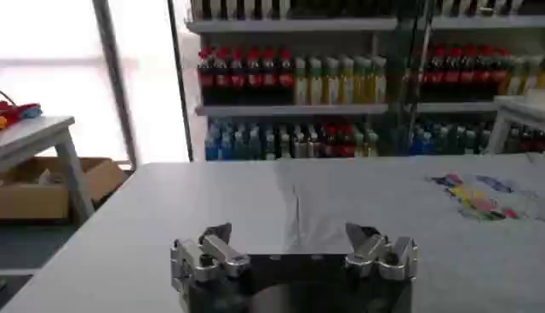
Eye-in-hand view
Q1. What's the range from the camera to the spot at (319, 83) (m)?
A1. 1.265 meters.

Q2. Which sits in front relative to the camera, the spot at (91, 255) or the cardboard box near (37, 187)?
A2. The spot at (91, 255).

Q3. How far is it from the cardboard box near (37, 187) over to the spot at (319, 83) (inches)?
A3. 66.6 inches.

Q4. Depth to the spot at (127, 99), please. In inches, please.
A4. 75.2 inches.

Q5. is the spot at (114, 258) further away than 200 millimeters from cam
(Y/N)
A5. Y.

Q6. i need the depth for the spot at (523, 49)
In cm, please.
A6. 156.1 centimeters.

